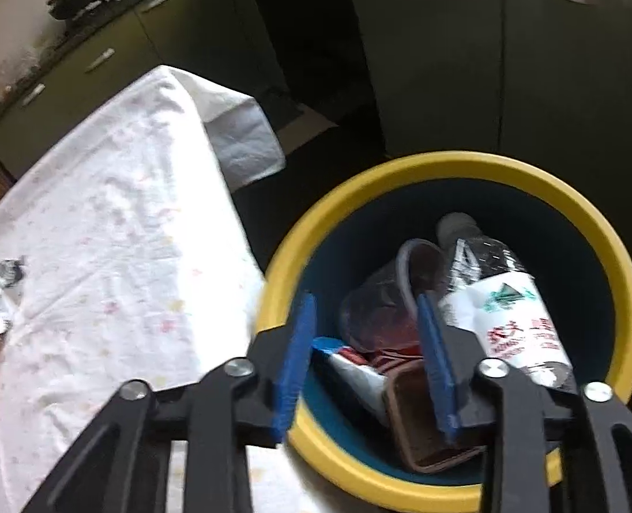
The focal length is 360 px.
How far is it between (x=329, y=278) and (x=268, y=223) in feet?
2.96

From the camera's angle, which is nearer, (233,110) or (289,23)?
(233,110)

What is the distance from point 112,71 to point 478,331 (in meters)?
1.55

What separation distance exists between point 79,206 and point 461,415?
0.34 meters

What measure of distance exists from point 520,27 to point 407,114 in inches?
17.41

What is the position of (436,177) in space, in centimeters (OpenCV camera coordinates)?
(8.7, -5.6, 24.0)

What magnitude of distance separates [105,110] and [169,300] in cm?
29.0

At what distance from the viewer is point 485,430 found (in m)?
0.06

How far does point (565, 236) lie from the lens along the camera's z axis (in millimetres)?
195

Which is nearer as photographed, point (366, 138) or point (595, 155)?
point (595, 155)

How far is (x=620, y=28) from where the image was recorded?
23.0 centimetres

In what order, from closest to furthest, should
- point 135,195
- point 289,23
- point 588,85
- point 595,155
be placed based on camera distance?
point 135,195
point 588,85
point 595,155
point 289,23

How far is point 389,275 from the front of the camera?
24.8 centimetres

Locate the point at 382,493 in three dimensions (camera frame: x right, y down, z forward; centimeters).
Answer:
(2.7, 11.5, 14.1)

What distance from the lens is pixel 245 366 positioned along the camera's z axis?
83 millimetres

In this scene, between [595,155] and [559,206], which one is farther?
[595,155]

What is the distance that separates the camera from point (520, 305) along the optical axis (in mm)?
170

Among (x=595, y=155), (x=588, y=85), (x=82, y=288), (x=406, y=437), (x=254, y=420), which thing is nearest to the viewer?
(x=254, y=420)

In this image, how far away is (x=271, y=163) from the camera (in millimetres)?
501

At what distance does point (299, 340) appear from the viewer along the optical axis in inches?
3.97

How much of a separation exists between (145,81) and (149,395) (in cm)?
38.3

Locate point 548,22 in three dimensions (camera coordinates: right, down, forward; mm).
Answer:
(302, -307, 317)

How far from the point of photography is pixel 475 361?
0.266 feet
